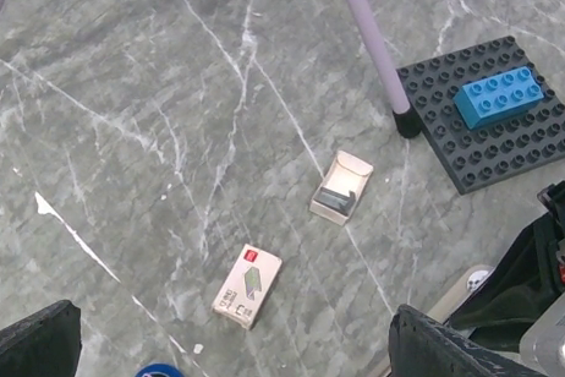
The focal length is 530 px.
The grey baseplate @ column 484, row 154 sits 44 centimetres from the camera.
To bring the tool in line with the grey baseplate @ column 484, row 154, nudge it right.
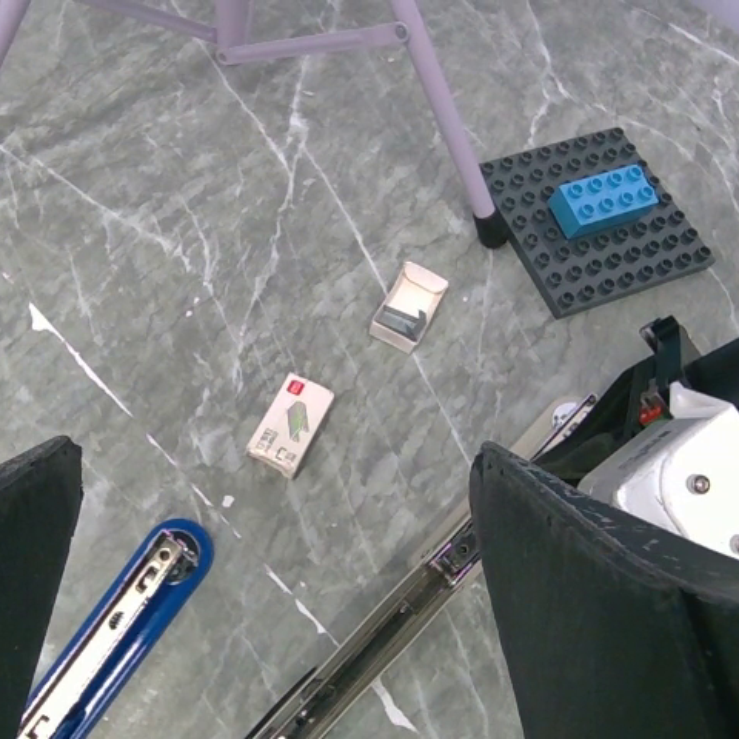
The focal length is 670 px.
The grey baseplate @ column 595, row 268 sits 44 centimetres from the camera.
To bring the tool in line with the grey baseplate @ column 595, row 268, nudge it right.
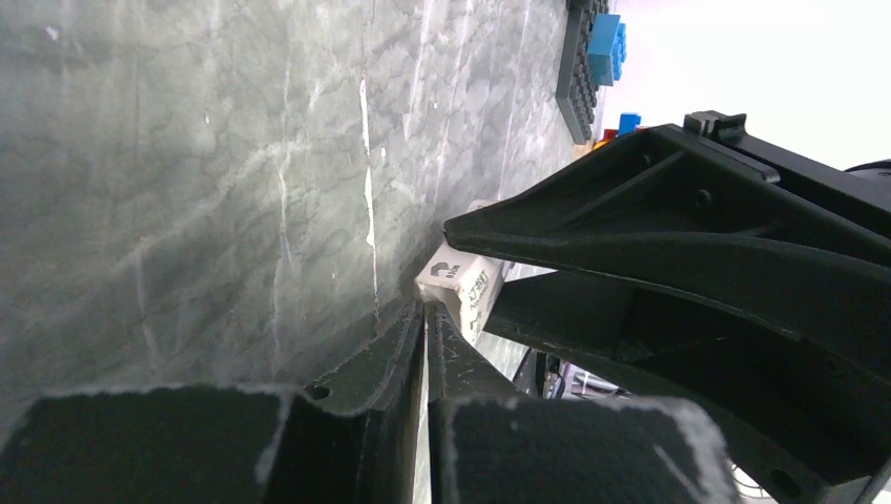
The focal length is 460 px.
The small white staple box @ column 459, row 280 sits 14 centimetres from the camera.
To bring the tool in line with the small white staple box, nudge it right.
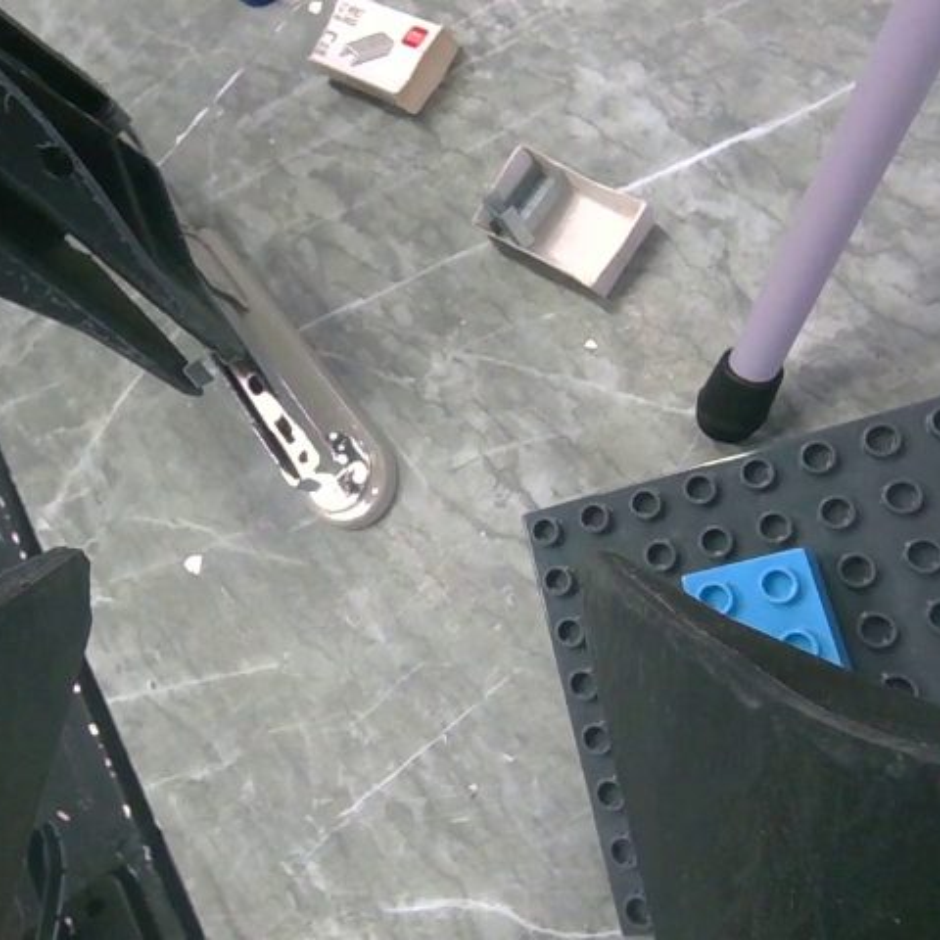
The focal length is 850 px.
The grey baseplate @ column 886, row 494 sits 22 centimetres from the camera.
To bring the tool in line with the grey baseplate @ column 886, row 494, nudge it right.
